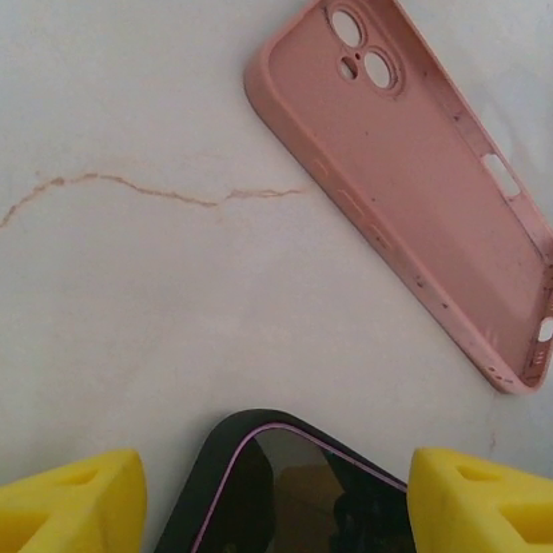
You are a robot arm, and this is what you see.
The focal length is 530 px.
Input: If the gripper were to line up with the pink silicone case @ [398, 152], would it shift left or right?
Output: Pretty sure it's right.
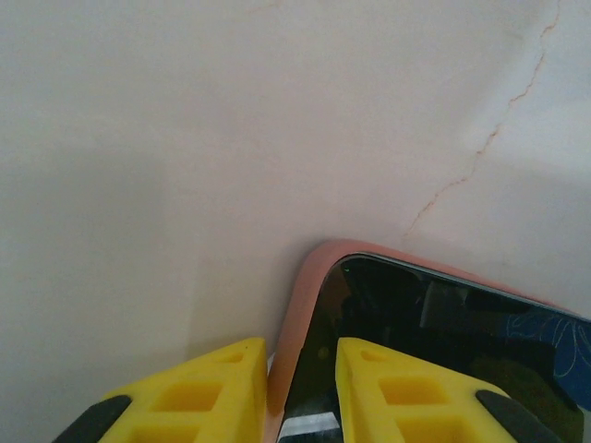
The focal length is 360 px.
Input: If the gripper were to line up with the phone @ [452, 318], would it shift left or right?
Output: Pretty sure it's right.
